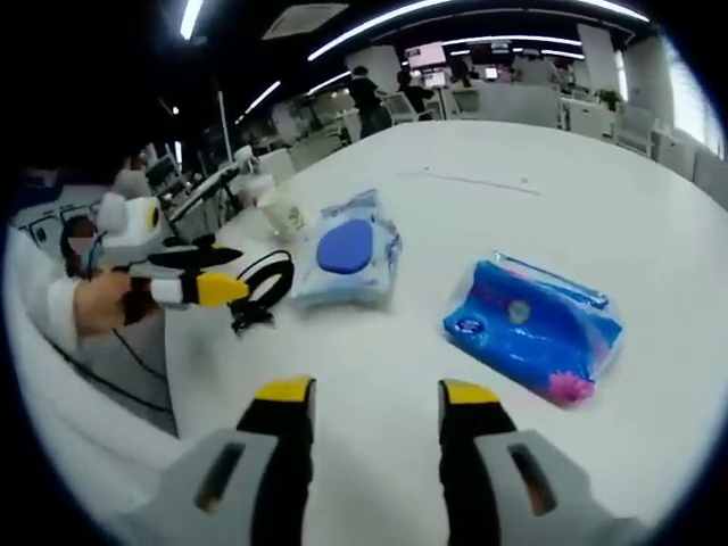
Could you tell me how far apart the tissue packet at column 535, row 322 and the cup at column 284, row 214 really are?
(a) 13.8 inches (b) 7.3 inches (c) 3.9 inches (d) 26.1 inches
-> a
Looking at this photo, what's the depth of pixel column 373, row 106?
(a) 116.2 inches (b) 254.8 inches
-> a
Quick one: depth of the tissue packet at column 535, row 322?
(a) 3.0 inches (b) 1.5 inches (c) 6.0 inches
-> c
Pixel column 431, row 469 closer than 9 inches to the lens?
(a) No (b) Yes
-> b
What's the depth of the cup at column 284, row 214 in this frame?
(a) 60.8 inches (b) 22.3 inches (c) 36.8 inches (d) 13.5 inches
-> d
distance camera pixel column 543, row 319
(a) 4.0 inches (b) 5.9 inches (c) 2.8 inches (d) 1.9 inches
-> b
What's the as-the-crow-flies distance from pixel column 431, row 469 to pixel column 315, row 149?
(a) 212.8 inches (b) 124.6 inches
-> a
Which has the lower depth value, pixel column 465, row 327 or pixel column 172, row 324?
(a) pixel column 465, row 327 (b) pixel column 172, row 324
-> a
